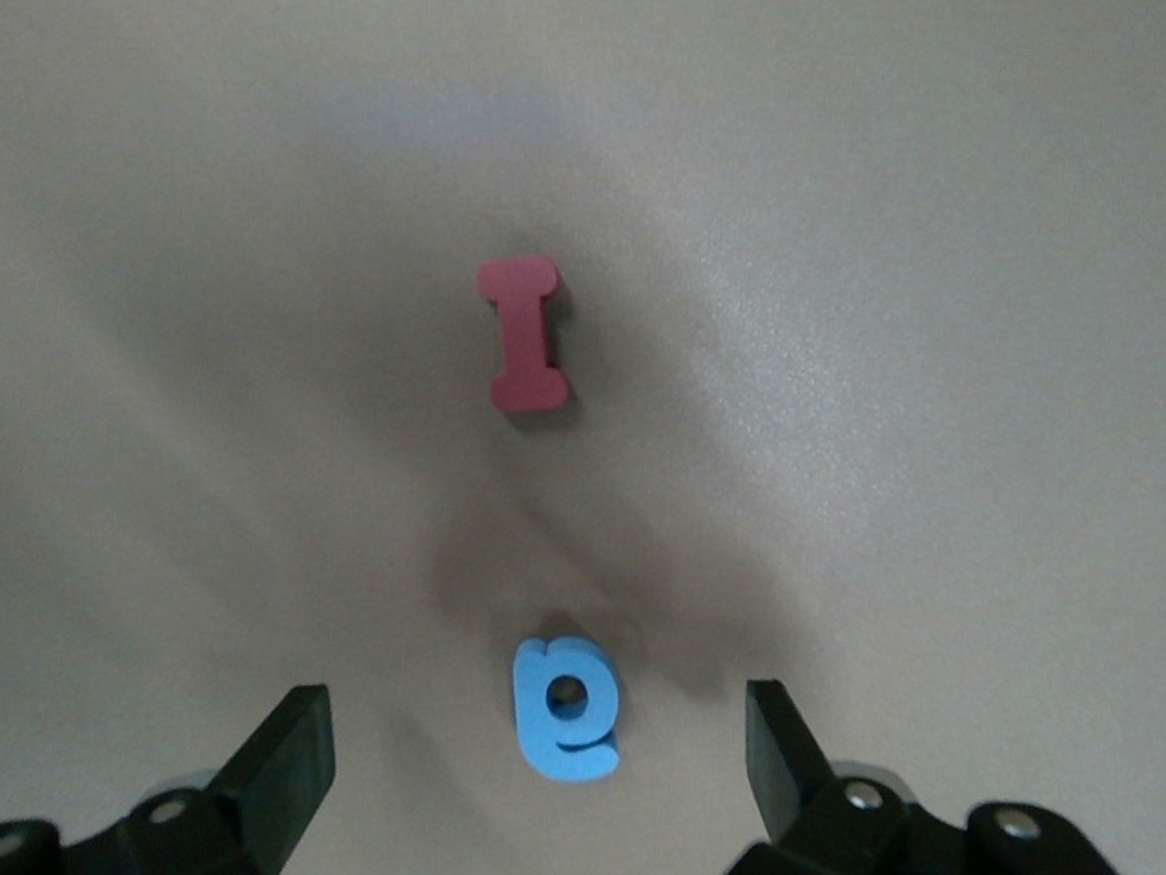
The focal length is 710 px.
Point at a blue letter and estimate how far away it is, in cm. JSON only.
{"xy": [565, 737], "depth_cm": 16.0}
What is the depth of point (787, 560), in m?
0.162
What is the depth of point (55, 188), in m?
0.152
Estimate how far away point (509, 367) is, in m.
0.148
